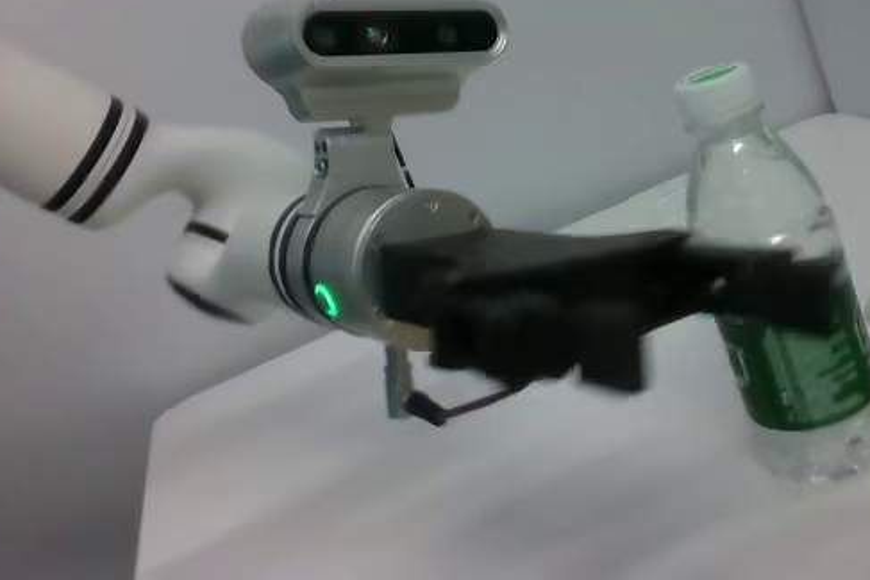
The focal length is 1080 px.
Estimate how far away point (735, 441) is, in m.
0.505
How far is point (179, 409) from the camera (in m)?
0.791
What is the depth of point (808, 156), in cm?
84.8
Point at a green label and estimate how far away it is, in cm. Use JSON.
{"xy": [803, 382], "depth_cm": 43.5}
